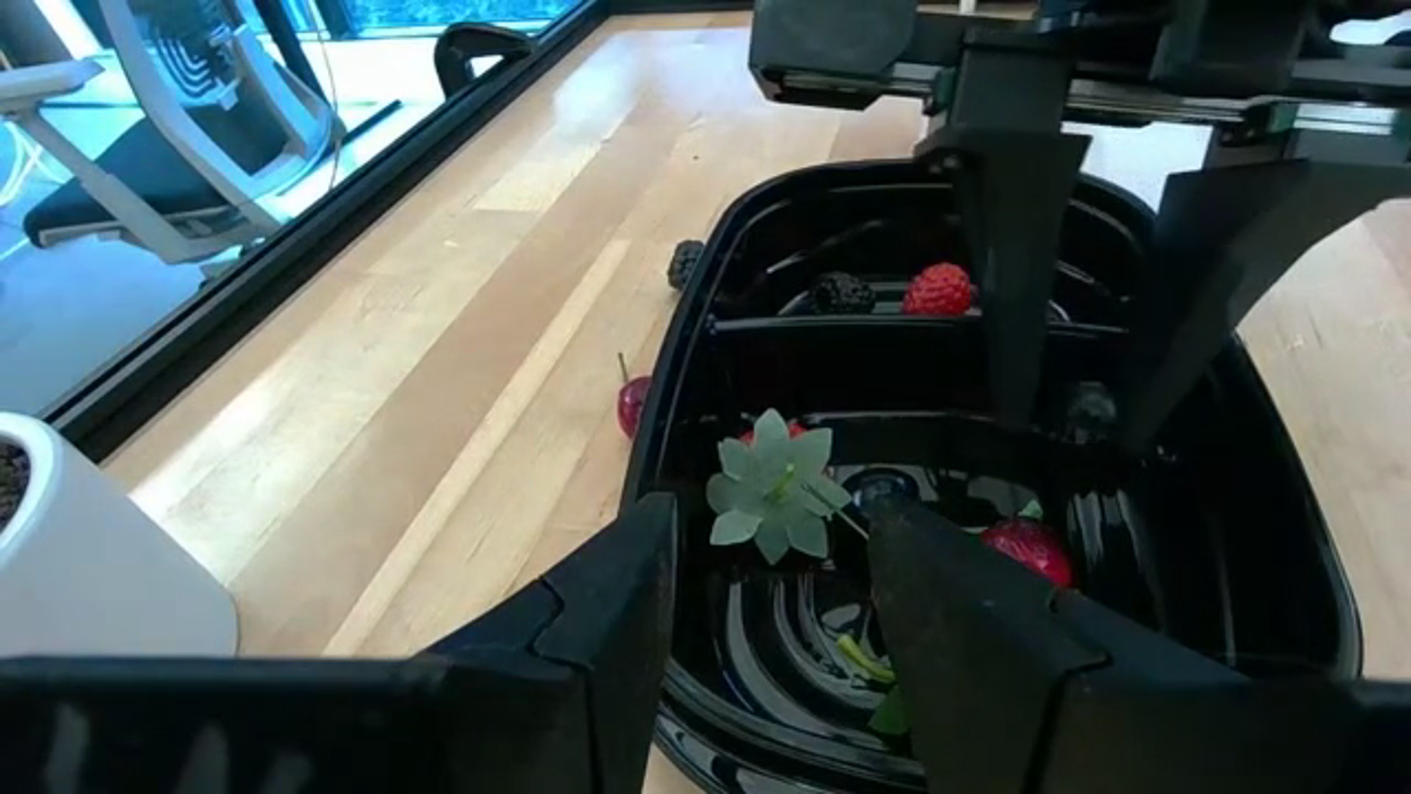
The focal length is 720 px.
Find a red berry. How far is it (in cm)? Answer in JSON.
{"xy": [938, 290], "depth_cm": 27.1}
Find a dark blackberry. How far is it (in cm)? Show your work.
Position in the image: (841, 294)
Edge pixels: (811, 294), (871, 291)
Apparent size = √((871 - 811)² + (294 - 291)²) = 60 px
Actual size ≈ 2.3 cm
Depth = focal length × actual size / apparent size = 720 × 2.3 / 60 = 27.6 cm
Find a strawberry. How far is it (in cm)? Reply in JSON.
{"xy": [1021, 537], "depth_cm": 18.8}
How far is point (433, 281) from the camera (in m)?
0.340
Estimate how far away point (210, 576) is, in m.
0.213
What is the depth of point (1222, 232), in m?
0.163
